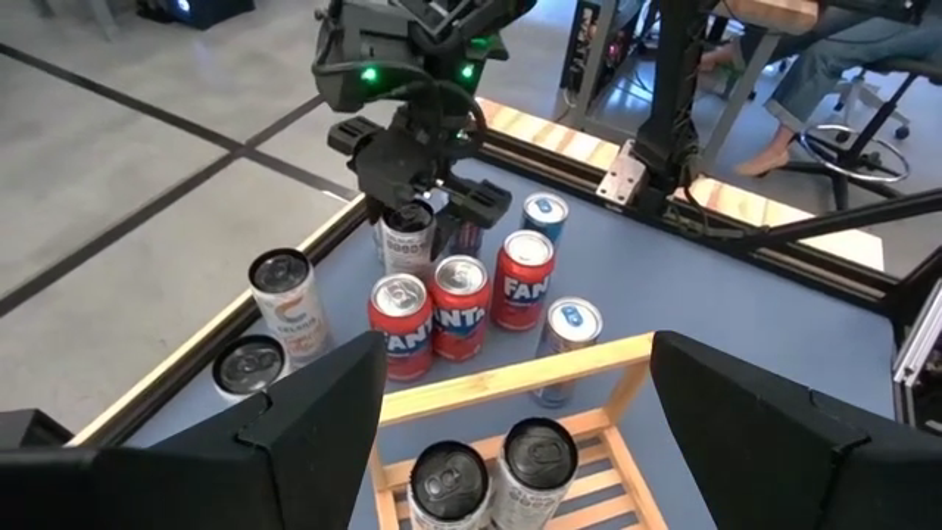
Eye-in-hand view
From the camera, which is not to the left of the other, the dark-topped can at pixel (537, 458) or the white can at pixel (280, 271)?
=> the dark-topped can
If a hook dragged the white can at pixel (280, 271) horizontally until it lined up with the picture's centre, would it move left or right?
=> right
